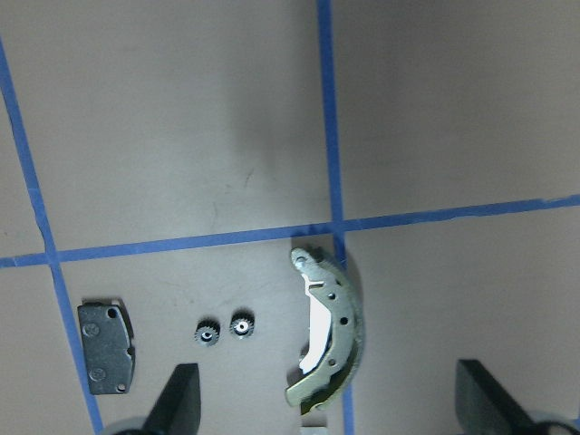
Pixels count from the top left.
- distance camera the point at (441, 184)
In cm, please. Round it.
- Roughly 35 centimetres.
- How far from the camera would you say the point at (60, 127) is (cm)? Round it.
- Somewhere near 32 centimetres.
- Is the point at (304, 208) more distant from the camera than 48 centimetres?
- nope
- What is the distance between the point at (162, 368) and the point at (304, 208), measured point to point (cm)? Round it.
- Just about 20 centimetres.
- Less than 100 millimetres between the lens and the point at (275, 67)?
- nope
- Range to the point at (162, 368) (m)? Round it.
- The point at (162, 368) sits about 0.39 metres away.
